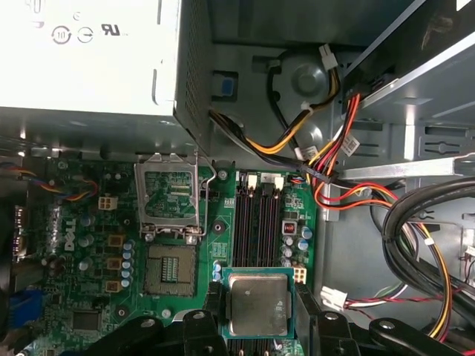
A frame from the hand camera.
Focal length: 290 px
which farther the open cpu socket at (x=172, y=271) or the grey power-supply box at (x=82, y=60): open cpu socket
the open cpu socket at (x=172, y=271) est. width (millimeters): 39
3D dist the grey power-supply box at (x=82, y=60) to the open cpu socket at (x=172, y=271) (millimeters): 181
